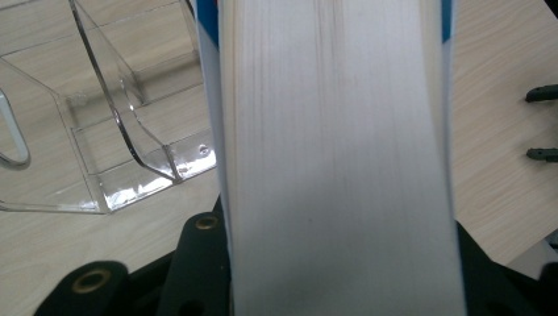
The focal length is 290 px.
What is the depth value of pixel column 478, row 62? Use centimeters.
~39.7 centimeters
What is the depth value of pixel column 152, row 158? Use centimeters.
~23.9 centimeters
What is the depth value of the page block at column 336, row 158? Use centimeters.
~6.2 centimeters
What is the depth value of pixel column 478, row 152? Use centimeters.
~37.0 centimeters
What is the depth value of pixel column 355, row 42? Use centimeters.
~6.4 centimeters
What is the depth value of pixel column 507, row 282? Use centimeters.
~6.2 centimeters
